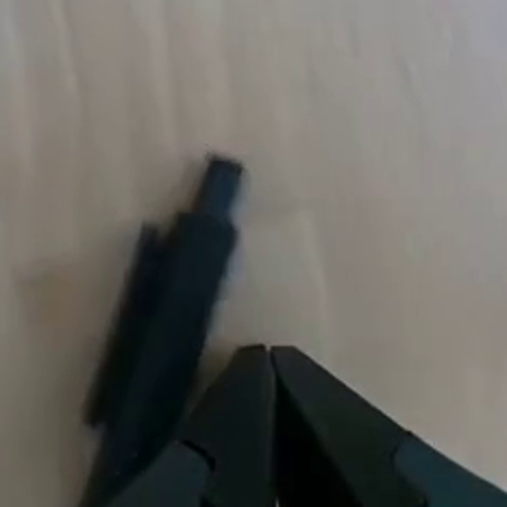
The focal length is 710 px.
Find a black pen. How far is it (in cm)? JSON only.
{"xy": [155, 318], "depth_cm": 8.9}
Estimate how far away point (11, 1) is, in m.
0.089
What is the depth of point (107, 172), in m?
0.089
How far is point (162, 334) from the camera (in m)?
0.089
